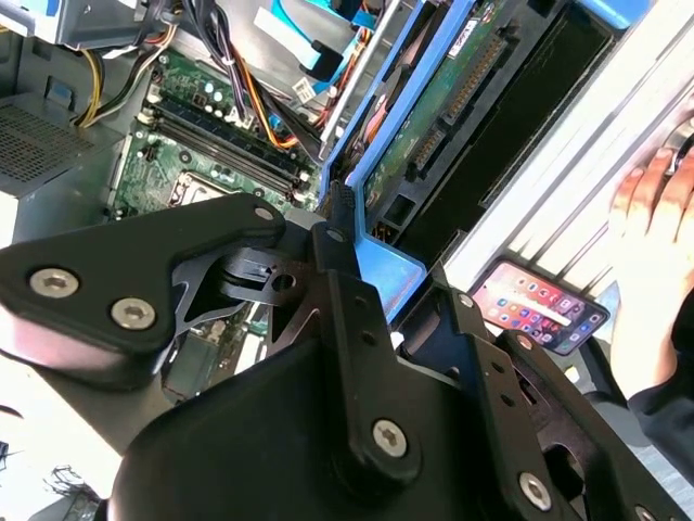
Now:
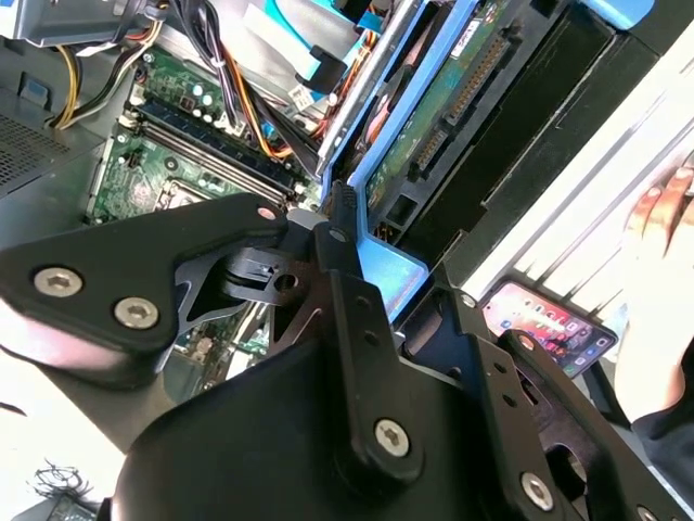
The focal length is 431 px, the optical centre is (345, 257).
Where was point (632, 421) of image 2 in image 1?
[628, 398]
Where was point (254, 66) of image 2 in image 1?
[260, 64]
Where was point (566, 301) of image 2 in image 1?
[559, 279]
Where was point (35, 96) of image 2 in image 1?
[60, 97]
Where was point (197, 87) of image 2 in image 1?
[209, 85]
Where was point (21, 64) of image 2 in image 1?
[47, 69]
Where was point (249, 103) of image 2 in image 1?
[258, 98]
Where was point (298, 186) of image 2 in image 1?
[303, 174]
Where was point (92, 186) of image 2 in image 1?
[112, 180]
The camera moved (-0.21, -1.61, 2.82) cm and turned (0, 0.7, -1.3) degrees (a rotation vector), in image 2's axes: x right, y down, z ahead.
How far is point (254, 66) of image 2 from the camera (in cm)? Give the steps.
In image 1: (260, 64)
Lens distortion: small
With the camera's turn undone = (260, 64) rotated by (0, -0.7, 1.3) degrees = (259, 62)
Disparity in x = 259 - 254 = 5 px, too small to triangulate
Depth ≈ 34.5 cm
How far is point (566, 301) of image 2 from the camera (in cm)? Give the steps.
In image 1: (559, 279)
Lens distortion: small
With the camera's turn undone = (559, 279) rotated by (0, -0.7, 1.3) degrees = (552, 284)
Disparity in y = 284 - 301 = -17 px
Pixels from centre = 284 - 257 = 27 px
Depth = (focal length · move down - pixels from centre · move ahead) / disparity = (431 · (-1.61) - 27 · 2.82) / (-17) = (-693.91 - 76.14) / (-17) = -770.05 / (-17) = 45.3 cm
